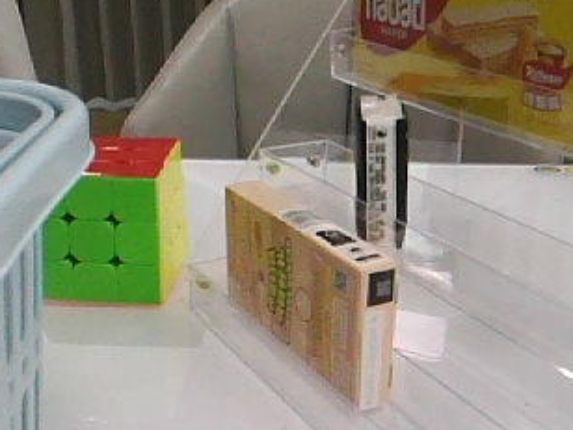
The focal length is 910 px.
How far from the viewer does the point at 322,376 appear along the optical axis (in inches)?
19.97

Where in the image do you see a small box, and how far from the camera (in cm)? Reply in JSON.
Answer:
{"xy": [309, 287], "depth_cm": 50.0}

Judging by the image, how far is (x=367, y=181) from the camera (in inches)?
19.90

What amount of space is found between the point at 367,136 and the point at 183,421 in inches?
7.15

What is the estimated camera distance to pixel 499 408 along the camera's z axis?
19.40 inches

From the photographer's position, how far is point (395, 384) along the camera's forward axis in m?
0.515

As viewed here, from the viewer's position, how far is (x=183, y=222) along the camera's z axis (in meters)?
0.666

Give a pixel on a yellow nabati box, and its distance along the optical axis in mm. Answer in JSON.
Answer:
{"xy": [510, 25], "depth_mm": 457}

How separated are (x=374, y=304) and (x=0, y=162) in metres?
0.226

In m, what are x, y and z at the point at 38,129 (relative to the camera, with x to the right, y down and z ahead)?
(-0.087, -0.030, 0.324)

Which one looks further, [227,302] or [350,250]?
[227,302]

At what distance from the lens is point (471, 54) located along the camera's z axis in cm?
48.6

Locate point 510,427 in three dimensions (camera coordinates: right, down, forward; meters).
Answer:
(0.118, 0.111, 0.478)

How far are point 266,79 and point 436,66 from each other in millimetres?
562

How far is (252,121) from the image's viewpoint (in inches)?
42.03

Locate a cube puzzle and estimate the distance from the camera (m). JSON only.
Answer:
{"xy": [116, 220], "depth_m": 0.586}

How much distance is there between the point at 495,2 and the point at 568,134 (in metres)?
0.076

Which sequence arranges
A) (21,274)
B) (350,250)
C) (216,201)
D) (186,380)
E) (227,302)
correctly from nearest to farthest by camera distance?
1. (21,274)
2. (350,250)
3. (186,380)
4. (227,302)
5. (216,201)

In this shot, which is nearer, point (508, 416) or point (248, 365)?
point (508, 416)

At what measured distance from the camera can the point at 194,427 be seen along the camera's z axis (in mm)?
475
